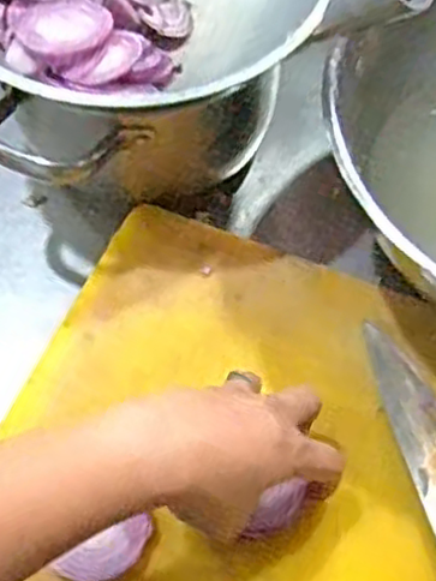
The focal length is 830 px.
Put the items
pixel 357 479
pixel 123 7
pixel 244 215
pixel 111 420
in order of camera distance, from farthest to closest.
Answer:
pixel 244 215 > pixel 123 7 > pixel 357 479 > pixel 111 420

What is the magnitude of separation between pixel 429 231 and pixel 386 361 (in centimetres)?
10.9

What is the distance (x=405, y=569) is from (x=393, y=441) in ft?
0.258

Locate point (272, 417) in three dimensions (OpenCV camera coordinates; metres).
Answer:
(0.028, 0.065, 0.422)

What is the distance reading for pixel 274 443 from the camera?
1.360ft

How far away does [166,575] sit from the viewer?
463 mm

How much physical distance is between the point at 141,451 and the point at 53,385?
6.85 inches

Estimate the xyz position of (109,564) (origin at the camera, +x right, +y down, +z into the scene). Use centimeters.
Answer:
(-6.0, 15.3, 46.0)

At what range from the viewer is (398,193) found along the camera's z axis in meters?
0.590

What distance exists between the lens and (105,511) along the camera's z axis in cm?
36.1

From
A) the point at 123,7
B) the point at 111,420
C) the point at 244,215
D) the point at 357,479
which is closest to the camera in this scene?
the point at 111,420

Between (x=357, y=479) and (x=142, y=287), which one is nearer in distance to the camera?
(x=357, y=479)

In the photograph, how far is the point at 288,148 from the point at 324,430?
249 mm

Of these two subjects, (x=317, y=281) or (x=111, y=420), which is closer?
(x=111, y=420)

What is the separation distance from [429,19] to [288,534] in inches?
14.49

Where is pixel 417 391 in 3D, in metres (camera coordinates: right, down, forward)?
(0.127, 0.065, 0.524)

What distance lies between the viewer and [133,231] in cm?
58.9

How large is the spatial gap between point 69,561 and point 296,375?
0.180m

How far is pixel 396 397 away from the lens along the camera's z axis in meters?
0.522

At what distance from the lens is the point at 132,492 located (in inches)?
14.46

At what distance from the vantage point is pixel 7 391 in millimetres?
546

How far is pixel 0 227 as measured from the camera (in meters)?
0.624

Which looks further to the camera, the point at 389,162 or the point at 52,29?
the point at 389,162
